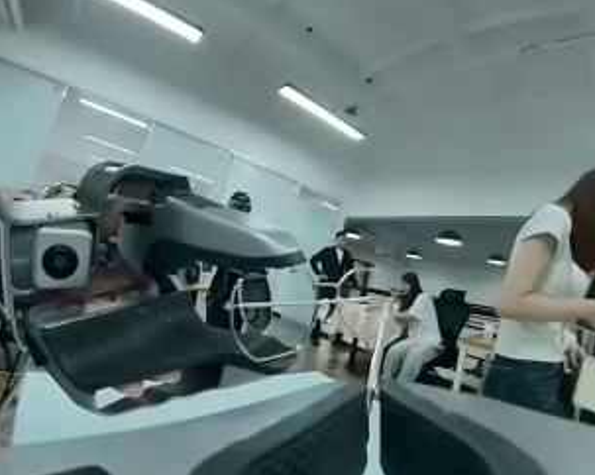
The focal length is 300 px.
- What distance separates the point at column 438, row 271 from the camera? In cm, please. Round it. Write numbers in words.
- five hundred thirty-seven centimetres
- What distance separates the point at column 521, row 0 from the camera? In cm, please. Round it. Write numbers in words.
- one hundred seventy-four centimetres
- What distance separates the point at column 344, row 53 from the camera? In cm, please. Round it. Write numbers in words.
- three hundred twenty-eight centimetres
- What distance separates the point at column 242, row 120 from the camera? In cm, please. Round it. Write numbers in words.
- four hundred twenty-six centimetres
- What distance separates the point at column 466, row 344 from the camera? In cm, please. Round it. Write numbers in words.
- two hundred four centimetres
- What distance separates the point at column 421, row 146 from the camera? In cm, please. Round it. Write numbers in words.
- four hundred centimetres
